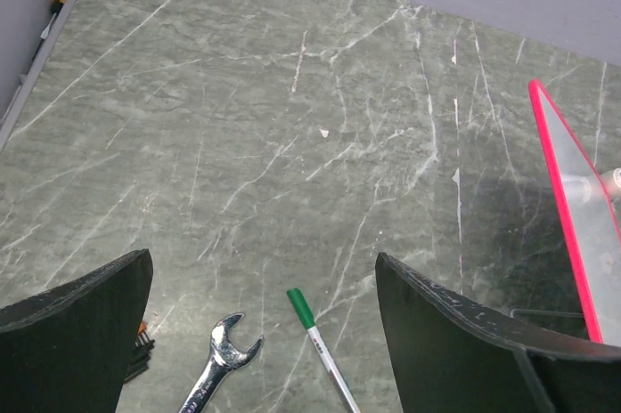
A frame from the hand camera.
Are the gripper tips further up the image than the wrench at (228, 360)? Yes
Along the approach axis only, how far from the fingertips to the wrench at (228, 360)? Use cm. 3.8 centimeters
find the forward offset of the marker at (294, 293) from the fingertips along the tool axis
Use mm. 102 millimeters
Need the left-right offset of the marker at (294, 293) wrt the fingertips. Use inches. Right by 0.8 inches
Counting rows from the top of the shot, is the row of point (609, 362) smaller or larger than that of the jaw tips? Larger
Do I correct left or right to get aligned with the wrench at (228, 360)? Left
